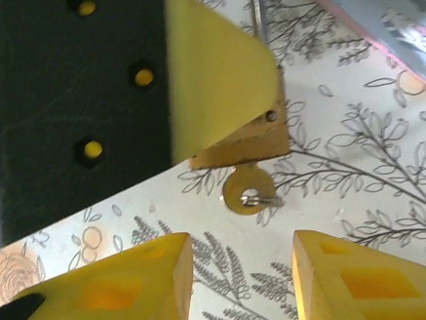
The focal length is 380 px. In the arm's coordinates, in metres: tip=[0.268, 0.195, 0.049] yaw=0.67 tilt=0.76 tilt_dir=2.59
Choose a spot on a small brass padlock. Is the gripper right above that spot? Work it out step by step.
Small brass padlock: pixel (251, 137)
Spot straight below the gripper: (275, 238)
Offset right in the image ≈ 0.002 m
Offset up in the image ≈ 0.029 m
Image right, in the arm's axes = (cos(yaw), sin(yaw)) = (cos(0.67), sin(0.67)) = (0.784, 0.621)
Image up, in the arm's axes = (-sin(yaw), cos(yaw)) = (-0.621, 0.784)
Move = offset right × image right + offset up × image up = 0.002 × (0.784, 0.621) + 0.029 × (-0.621, 0.784) = (-0.016, 0.024) m
Goal = tip + move = (0.268, 0.195) + (-0.016, 0.024) = (0.252, 0.219) m
Distance to move = √((-0.016)² + 0.024²) = 0.029 m
Lined up (within 0.02 m)? 0.029 ≥ 0.02, so no
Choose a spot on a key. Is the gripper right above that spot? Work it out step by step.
Key: pixel (251, 191)
Spot straight below the gripper: (275, 238)
Offset right in the image ≈ -0.007 m
Offset up in the image ≈ 0.016 m
Image right, in the arm's axes = (cos(yaw), sin(yaw)) = (cos(0.67), sin(0.67)) = (0.784, 0.621)
Image up, in the arm's axes = (-sin(yaw), cos(yaw)) = (-0.621, 0.784)
Move = offset right × image right + offset up × image up = -0.007 × (0.784, 0.621) + 0.016 × (-0.621, 0.784) = (-0.015, 0.008) m
Goal = tip + move = (0.268, 0.195) + (-0.015, 0.008) = (0.253, 0.203) m
Distance to move = √((-0.015)² + 0.008²) = 0.017 m
Lined up (within 0.02 m)? 0.017 < 0.02, so yes
